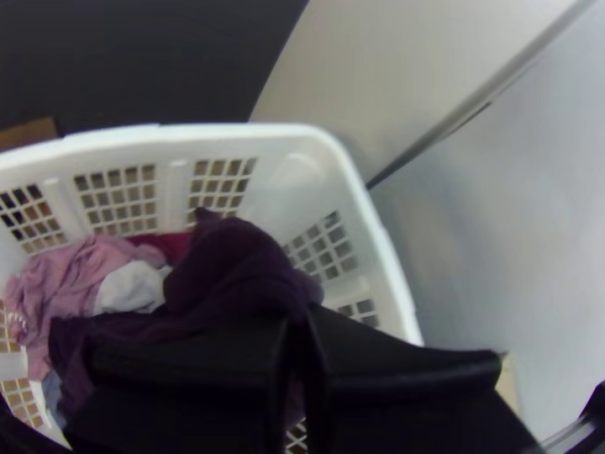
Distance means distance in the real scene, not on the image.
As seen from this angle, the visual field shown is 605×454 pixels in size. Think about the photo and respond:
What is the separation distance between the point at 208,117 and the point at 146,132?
2.795ft

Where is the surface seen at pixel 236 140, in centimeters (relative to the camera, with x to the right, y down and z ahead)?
(-7.3, -9.7, 30.9)

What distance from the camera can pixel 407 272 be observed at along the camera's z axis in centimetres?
56.3

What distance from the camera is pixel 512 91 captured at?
325 mm

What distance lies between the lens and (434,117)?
0.457m

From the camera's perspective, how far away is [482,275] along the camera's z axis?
0.424 metres

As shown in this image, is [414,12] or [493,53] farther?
[414,12]

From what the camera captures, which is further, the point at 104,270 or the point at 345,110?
the point at 345,110

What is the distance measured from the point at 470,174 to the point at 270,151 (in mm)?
327

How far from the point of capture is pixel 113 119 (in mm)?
831

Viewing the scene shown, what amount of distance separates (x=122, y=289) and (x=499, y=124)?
0.595 m

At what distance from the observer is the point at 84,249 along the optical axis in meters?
0.328

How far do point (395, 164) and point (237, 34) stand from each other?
61.3cm

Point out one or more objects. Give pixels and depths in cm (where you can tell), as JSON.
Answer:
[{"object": "white cloth", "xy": [132, 288], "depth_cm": 32.5}, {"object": "dark purple cloth", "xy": [235, 270]}, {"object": "pink cloth", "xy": [80, 273], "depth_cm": 31.6}]

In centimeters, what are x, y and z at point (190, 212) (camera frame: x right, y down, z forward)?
(-16.2, -2.2, 39.7)

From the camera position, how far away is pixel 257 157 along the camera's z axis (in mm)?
351

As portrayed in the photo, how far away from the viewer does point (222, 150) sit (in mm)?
314
